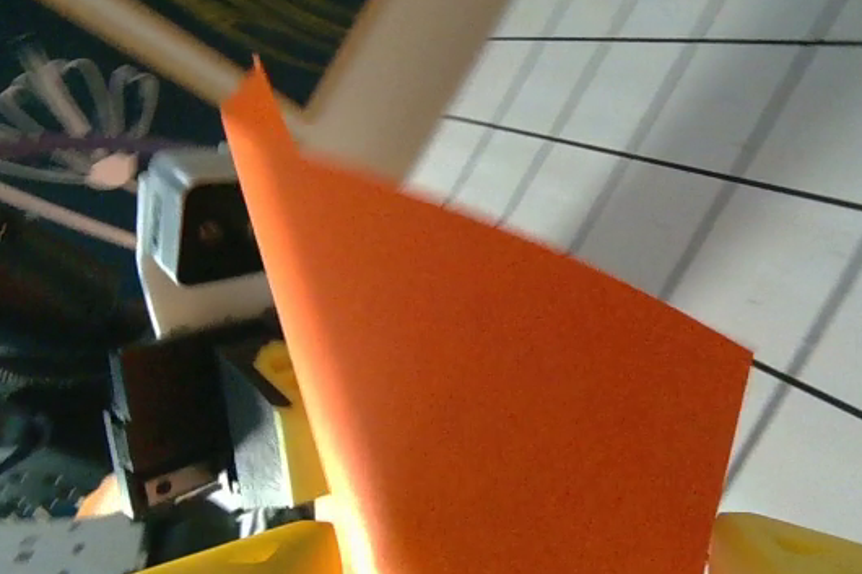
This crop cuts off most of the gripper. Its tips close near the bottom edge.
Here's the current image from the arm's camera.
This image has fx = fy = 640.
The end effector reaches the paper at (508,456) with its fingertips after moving 0.2 centimeters to the left, 1.3 centimeters up and 0.6 centimeters forward.
